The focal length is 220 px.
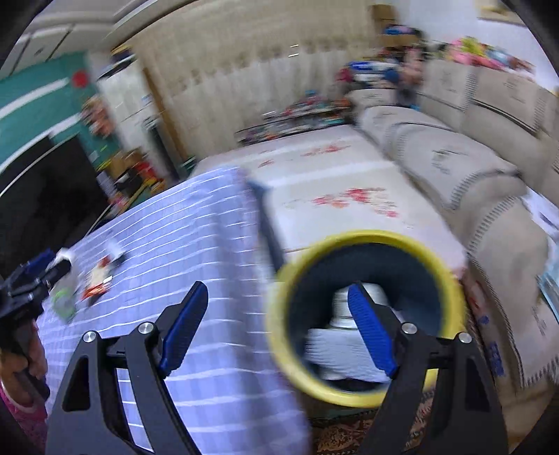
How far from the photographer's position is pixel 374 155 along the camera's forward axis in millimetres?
1431

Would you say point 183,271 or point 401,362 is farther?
point 183,271

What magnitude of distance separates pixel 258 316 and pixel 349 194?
104.8cm

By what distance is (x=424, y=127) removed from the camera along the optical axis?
3.283 ft

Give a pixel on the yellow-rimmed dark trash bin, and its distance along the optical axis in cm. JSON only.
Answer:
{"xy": [367, 242], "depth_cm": 28.9}

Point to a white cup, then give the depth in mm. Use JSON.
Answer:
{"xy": [341, 306], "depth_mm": 321}

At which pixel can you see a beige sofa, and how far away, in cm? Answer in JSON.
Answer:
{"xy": [454, 158], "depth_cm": 68.3}

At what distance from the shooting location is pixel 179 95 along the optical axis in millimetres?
2137

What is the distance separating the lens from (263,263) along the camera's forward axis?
1.167 ft

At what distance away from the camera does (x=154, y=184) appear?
2.061 meters

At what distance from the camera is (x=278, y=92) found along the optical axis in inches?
89.38

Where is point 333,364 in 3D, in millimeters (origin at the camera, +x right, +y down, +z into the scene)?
(82, 198, 262)

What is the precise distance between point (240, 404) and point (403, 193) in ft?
3.986

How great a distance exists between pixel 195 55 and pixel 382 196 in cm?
258.2

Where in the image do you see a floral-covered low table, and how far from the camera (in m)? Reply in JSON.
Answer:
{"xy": [349, 196], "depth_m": 1.144}

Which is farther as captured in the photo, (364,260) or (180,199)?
(180,199)

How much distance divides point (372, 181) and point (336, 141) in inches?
30.15

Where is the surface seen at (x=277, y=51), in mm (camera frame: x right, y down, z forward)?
(6, -2081, 1896)

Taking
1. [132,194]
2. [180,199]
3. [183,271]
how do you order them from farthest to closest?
[132,194]
[180,199]
[183,271]

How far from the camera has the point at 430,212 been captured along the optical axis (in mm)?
875

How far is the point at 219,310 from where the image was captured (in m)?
0.208
